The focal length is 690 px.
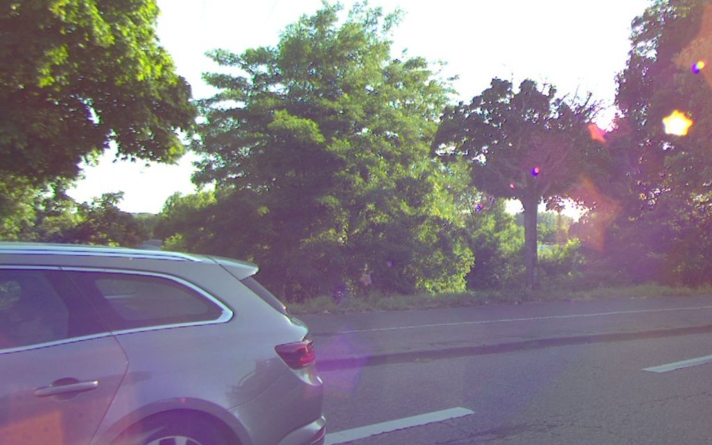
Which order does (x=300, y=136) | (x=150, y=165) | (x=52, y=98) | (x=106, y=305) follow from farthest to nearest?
(x=300, y=136) → (x=150, y=165) → (x=52, y=98) → (x=106, y=305)

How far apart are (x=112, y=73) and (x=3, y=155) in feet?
5.83

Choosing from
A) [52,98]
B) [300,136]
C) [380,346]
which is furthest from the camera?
[300,136]

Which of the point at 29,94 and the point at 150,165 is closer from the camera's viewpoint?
the point at 29,94

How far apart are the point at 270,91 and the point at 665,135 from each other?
21.5 m

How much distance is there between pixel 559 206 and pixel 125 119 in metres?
8.75

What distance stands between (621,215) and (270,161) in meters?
15.7

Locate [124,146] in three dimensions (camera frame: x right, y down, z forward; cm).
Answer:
(-362, -114, 1121)

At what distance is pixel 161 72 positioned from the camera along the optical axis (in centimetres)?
1031

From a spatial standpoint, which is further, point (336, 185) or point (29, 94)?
point (336, 185)

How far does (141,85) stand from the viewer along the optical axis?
998cm

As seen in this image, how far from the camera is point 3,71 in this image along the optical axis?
346 inches

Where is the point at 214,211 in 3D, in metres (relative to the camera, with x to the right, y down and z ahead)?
(-5.30, -0.42, 26.65)

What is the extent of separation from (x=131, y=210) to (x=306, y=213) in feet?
40.1

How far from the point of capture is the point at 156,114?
10.9m

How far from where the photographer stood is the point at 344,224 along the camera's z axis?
30135 mm

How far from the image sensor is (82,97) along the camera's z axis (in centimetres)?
1206

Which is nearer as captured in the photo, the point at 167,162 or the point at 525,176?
the point at 167,162

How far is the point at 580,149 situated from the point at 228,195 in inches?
586

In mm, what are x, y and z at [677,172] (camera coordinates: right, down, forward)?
(10538, -1561, 21760)

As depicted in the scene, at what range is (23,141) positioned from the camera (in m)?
9.45

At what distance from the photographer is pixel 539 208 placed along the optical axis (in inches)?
566

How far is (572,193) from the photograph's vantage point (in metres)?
14.1
